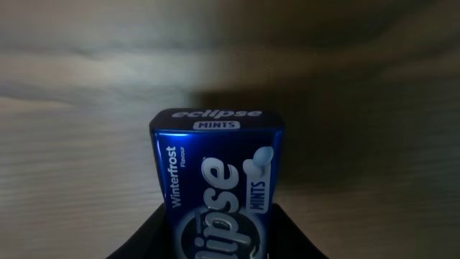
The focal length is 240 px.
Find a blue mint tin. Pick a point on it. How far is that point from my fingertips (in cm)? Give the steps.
Where the fingertips would meet: pixel (229, 204), depth ≈ 9.9 cm
Blue mint tin: pixel (216, 146), depth ≈ 6.5 cm
Ahead = object depth - fingertip depth = 6.5 - 9.9 = -3.4 cm
Right of the fingertips ≈ -0.4 cm
Down from the fingertips ≈ -2.6 cm
Straight-line distance = √(ahead² + right² + down²) = √((-3.4)² + (-0.4)² + (-2.6)²) = 4.3 cm
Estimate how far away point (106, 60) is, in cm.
9.9
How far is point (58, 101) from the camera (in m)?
0.105
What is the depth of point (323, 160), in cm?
11.7
